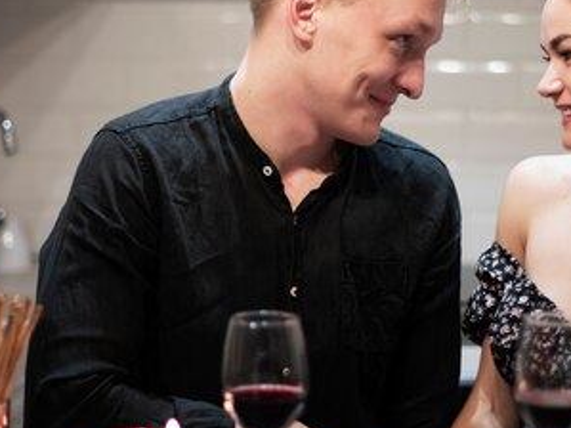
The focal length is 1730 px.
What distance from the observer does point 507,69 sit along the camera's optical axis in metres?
4.21

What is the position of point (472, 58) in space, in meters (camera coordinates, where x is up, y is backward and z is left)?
(0.38, -4.21, -0.46)

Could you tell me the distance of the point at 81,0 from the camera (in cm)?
432

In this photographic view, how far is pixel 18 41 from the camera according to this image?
4367 millimetres

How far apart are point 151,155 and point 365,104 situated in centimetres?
30

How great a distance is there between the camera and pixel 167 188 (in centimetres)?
236

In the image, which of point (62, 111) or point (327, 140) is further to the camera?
point (62, 111)

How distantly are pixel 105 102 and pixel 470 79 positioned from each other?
0.91 m

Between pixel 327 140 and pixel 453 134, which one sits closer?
pixel 327 140

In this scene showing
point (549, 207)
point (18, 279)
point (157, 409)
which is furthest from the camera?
point (18, 279)

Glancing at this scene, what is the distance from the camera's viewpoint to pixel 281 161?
2421mm

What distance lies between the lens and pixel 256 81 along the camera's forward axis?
241 centimetres

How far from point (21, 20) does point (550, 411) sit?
2920mm

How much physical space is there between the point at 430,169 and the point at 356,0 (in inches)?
13.0

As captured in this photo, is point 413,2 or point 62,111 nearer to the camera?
point 413,2

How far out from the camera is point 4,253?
4.16 meters

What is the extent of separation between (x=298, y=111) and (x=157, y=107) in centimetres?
21

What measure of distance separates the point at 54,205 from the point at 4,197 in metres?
0.13

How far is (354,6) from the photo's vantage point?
2313mm

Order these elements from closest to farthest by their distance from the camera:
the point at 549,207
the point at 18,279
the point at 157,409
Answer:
the point at 157,409 < the point at 549,207 < the point at 18,279

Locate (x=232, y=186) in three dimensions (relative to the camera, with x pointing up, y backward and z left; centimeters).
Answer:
(4, -240, 7)

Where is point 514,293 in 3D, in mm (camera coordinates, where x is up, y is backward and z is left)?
(-114, -2474, -329)

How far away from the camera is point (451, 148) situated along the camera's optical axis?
4.24m
